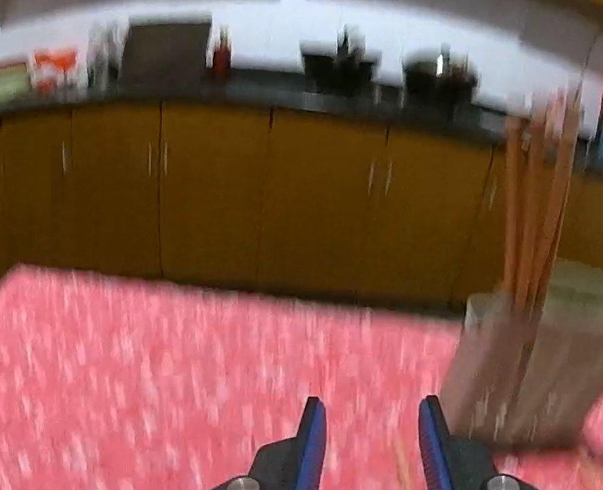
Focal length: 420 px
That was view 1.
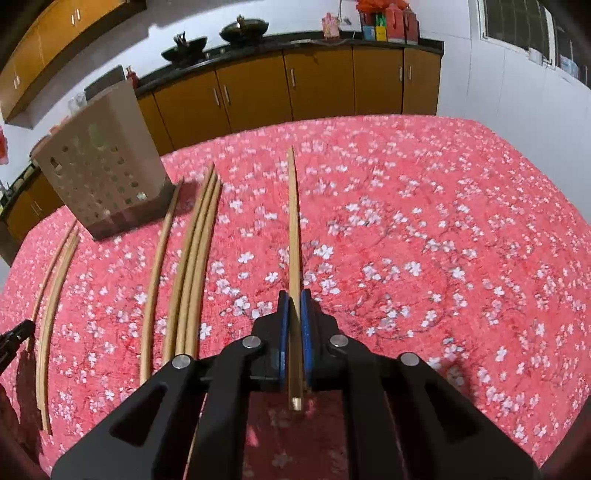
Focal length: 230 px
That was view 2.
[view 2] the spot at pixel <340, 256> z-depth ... 0.15 metres
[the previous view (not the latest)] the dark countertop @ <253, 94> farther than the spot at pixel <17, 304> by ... 0.91 metres
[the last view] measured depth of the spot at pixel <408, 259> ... 0.14 metres
